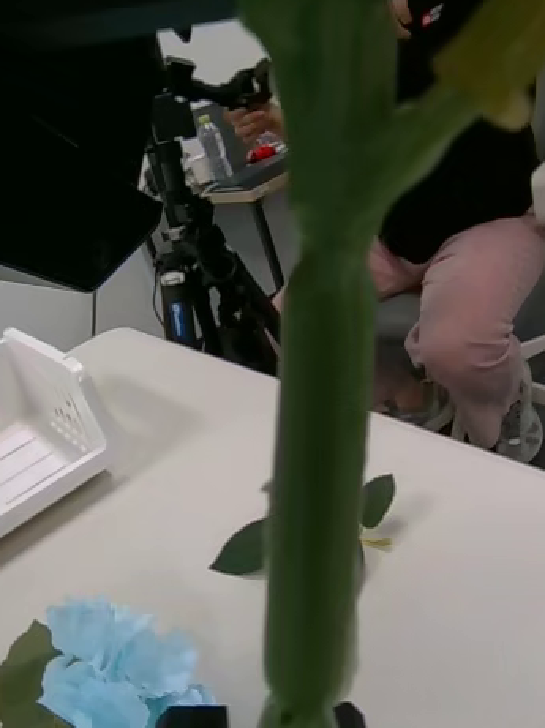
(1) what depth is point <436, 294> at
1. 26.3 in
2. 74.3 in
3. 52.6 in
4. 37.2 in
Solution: 3
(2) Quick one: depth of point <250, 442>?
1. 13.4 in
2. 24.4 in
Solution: 2
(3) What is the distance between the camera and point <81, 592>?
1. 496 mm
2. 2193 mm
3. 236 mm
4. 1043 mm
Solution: 1
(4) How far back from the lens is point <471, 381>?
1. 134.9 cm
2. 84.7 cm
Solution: 1
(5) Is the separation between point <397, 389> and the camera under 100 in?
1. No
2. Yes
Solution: 2
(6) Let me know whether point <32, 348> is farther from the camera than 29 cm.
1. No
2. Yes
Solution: 2
